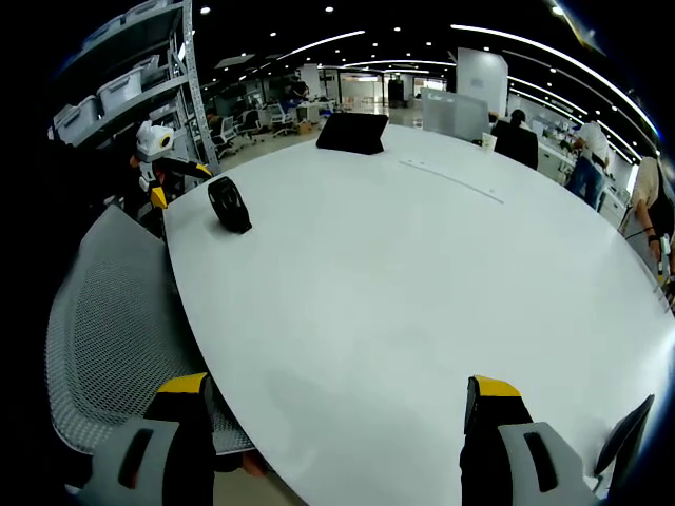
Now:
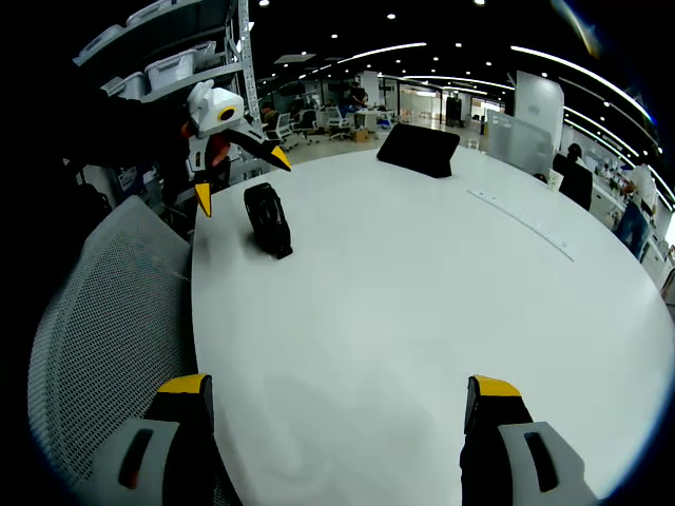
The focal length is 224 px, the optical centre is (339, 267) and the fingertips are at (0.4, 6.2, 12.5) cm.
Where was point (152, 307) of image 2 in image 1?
[145, 303]
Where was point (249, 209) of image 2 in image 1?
[212, 198]
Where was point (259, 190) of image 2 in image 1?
[219, 183]
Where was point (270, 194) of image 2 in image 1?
[229, 184]
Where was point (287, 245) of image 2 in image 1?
[248, 222]
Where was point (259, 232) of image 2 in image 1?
[223, 216]
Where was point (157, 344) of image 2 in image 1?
[158, 335]
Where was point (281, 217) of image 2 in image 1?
[239, 201]
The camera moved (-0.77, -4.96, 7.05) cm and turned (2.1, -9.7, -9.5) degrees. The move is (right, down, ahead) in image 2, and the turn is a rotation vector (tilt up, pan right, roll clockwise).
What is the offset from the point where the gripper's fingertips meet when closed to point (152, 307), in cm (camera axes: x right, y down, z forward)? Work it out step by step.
Same point in image 1: (145, 303)
Lens distortion: too large to triangulate
Depth ≈ 19.9 cm
Right of the camera ≈ -22.9 cm
Down from the camera ≈ 4.9 cm
From the fingertips = (right, down, depth) - fingertips = (-22.9, 4.9, 19.9) - (0.4, 6.2, 12.5) = (-23.3, -1.3, 7.4) cm
Between the fingers? no
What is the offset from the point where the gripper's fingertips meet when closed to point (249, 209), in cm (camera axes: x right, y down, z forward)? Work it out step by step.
Same point in image 1: (212, 198)
Lens distortion: too large to triangulate
Depth ≈ 28.9 cm
Right of the camera ≈ -12.7 cm
Down from the camera ≈ -8.2 cm
From the fingertips = (right, down, depth) - fingertips = (-12.7, -8.2, 28.9) - (0.4, 6.2, 12.5) = (-13.1, -14.4, 16.4) cm
Between the fingers? no
